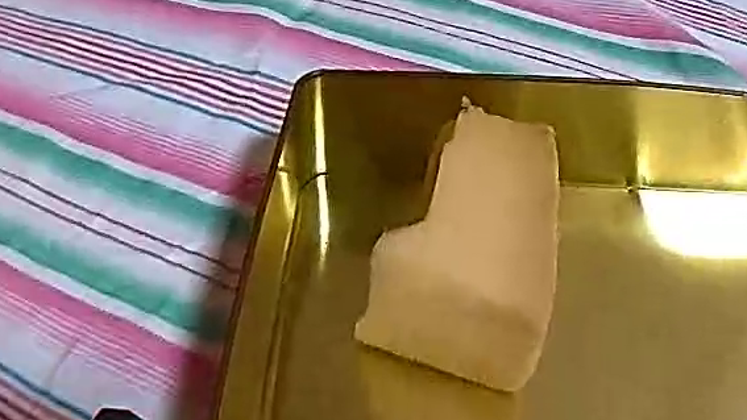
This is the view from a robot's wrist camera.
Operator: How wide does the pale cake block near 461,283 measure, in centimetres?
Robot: around 4.6 centimeters
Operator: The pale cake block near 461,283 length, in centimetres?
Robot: around 8.6 centimeters
